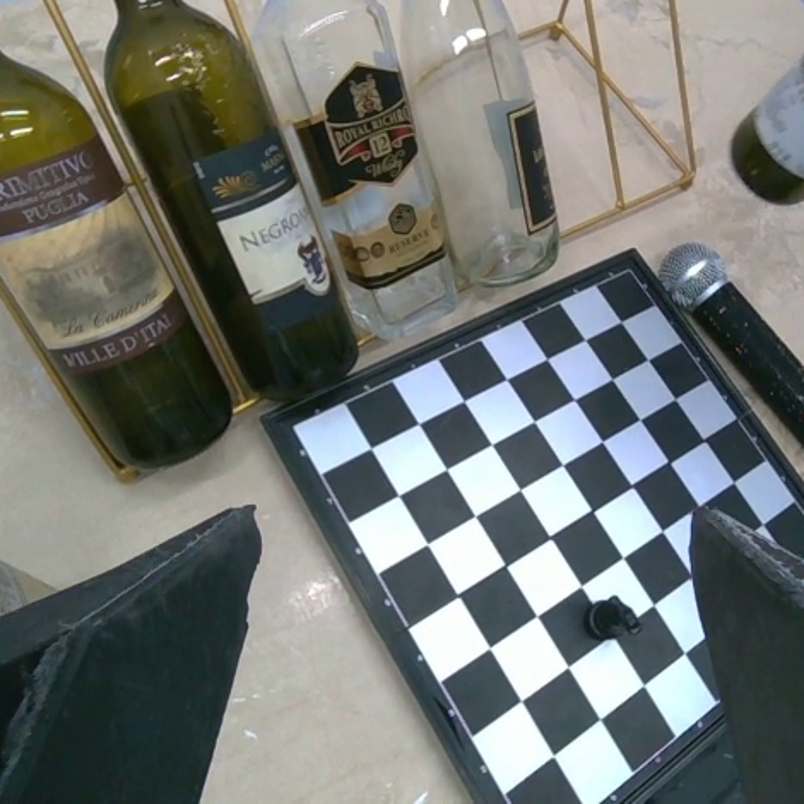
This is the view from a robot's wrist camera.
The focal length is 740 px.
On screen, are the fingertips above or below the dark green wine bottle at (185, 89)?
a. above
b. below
b.
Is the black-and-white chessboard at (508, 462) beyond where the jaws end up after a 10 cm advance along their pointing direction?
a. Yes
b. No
a.
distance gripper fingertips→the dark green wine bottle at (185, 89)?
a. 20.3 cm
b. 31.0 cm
b.
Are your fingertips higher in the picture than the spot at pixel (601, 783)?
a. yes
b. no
a.
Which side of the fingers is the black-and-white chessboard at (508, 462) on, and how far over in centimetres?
0.6 cm to the right.
